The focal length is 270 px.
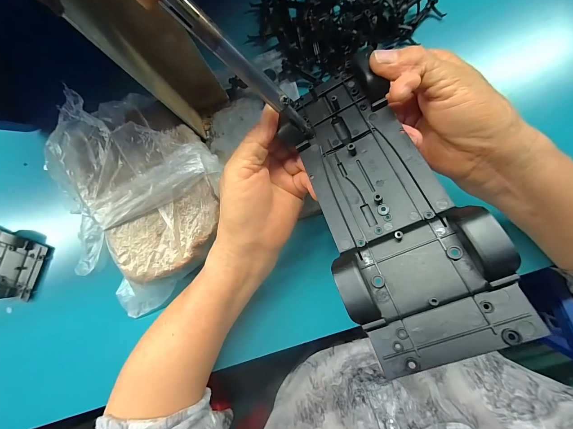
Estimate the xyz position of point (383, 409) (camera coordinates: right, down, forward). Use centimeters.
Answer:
(8.4, 16.8, 23.2)

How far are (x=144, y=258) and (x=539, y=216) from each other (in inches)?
13.11

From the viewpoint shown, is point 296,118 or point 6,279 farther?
point 6,279

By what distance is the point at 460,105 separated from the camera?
0.543 feet

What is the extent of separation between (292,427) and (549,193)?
28.6cm

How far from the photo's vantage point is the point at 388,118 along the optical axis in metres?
0.18

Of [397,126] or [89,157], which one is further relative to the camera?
[89,157]

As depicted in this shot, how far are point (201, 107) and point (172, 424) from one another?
1.016 ft

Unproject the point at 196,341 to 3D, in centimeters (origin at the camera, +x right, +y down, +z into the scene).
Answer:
(-7.6, 10.8, 22.6)

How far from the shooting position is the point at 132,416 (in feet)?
0.73

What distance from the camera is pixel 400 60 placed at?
16.2cm

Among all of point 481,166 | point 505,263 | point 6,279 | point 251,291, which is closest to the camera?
point 505,263

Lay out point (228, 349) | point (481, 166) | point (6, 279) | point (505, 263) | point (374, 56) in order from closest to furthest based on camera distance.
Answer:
point (505, 263), point (374, 56), point (481, 166), point (228, 349), point (6, 279)

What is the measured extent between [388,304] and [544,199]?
157 mm

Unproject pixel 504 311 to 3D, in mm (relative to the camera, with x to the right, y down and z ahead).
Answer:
(99, 44, 123)

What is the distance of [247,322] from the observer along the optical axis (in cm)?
29.2

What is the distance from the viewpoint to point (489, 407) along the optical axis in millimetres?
209

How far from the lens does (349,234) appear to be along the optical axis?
166 millimetres

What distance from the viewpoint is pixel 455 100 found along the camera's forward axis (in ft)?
0.54

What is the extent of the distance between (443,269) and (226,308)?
0.17m

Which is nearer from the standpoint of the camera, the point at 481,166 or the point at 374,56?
the point at 374,56

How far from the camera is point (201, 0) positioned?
1.002ft

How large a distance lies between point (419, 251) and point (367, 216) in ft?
0.12
